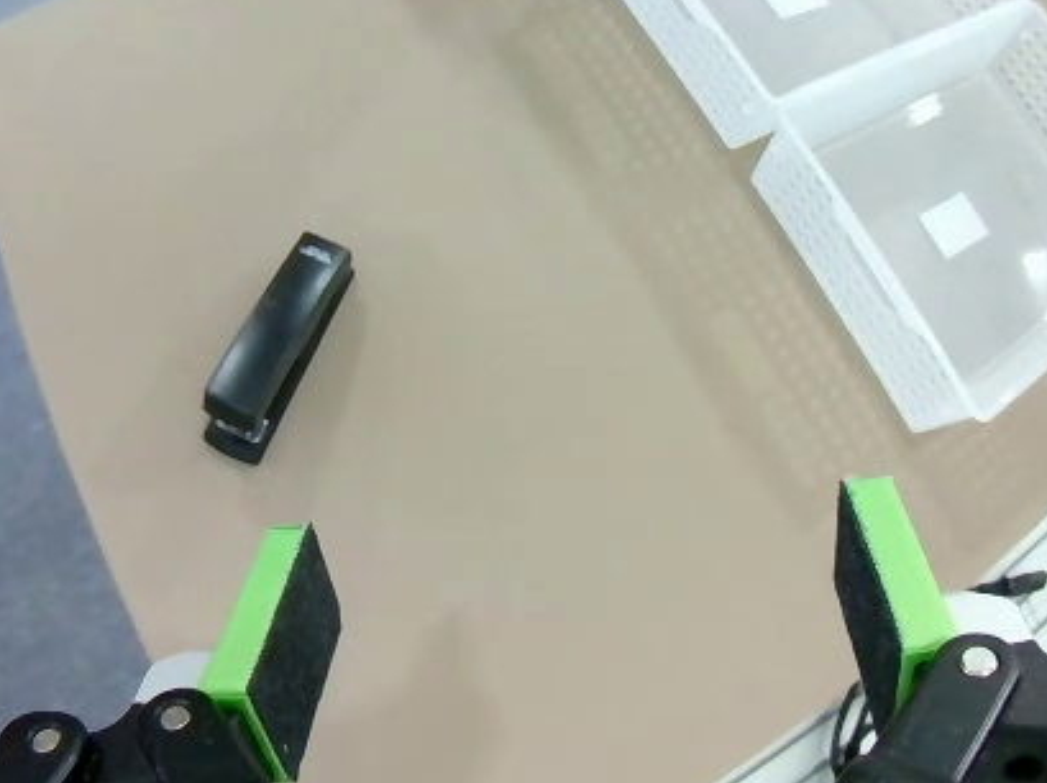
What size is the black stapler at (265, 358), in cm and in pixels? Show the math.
True size ≈ 12.0 cm
Edges: (221, 448), (326, 238)
Size in the image = √((326 − 221)² + (448 − 238)²) = 235 px
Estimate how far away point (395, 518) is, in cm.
46.2
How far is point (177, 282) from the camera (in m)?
0.494
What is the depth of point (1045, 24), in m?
0.597
